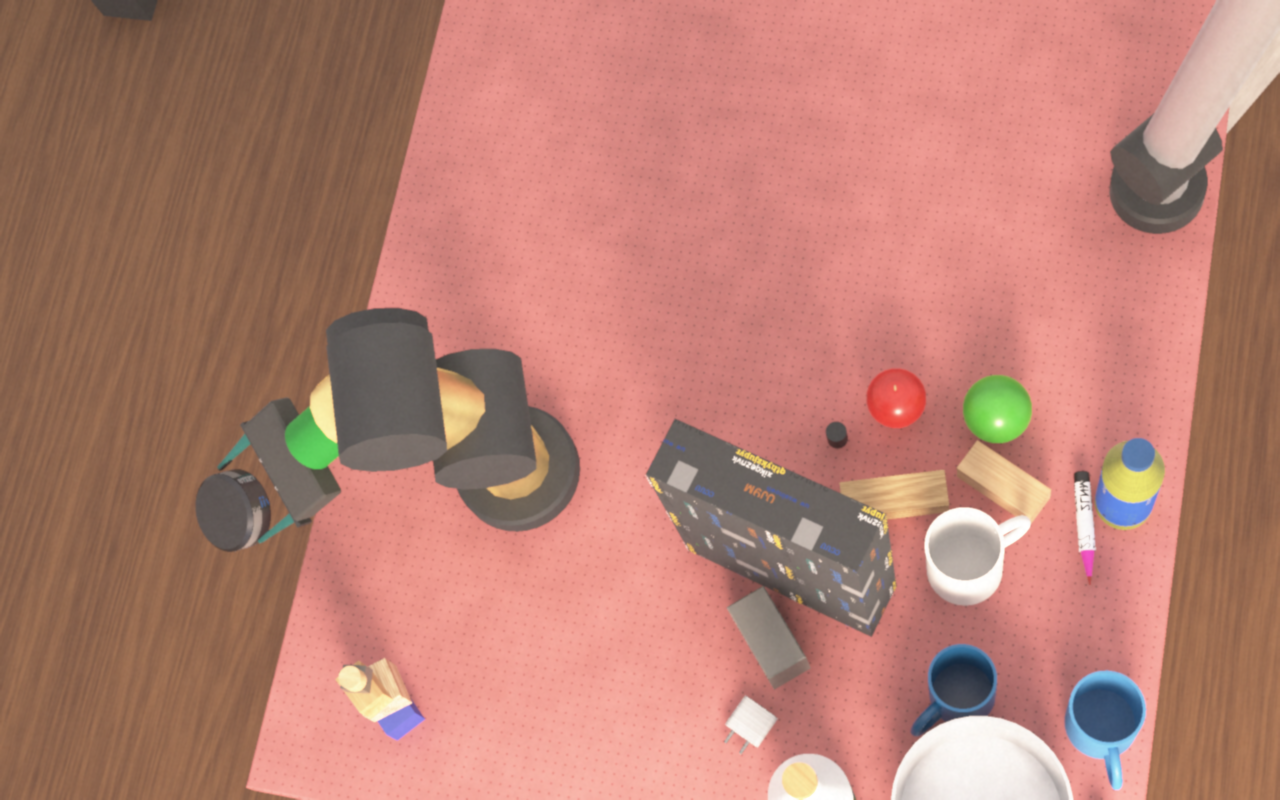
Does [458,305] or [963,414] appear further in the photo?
[458,305]

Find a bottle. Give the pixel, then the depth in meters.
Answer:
(1129, 484), 1.835 meters

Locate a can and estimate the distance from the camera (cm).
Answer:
(232,510), 202.1 cm

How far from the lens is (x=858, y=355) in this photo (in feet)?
6.79

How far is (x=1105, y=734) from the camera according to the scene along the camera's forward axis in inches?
74.79

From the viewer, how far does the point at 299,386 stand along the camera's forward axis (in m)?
3.19

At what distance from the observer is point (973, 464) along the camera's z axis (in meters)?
1.98

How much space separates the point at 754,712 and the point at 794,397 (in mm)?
345

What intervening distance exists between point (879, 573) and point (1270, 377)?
4.431 feet

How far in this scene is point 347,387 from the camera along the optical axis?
5.816 ft

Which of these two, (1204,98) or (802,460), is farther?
(802,460)

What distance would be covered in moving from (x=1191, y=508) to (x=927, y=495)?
1.06 m

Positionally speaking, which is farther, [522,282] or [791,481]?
[522,282]

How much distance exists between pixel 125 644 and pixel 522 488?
4.362ft

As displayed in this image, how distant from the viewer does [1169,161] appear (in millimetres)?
1922

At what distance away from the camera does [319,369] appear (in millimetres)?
3197

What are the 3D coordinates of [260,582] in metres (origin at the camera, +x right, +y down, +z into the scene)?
(-0.614, 0.295, 3.095)

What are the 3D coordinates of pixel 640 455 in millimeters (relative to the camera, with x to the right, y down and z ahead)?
(1, 60, 2072)

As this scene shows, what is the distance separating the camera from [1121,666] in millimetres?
1922
